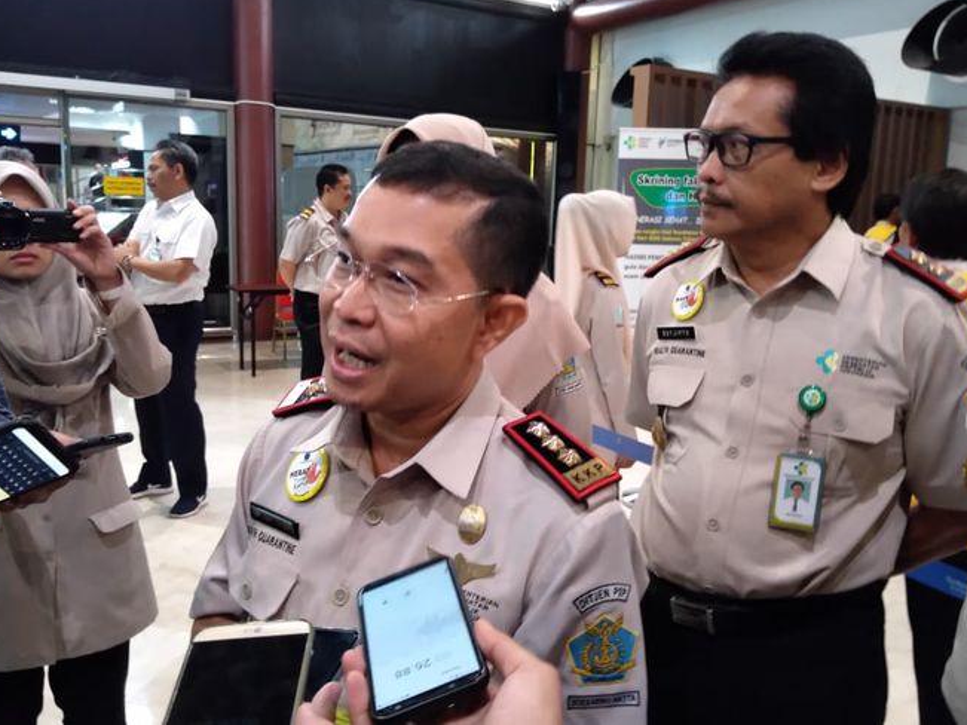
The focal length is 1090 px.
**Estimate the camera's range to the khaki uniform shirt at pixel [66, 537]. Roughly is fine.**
about 166 centimetres

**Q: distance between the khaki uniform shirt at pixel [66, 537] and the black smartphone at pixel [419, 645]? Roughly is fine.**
about 90 centimetres

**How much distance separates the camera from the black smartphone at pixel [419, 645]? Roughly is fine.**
about 98 centimetres

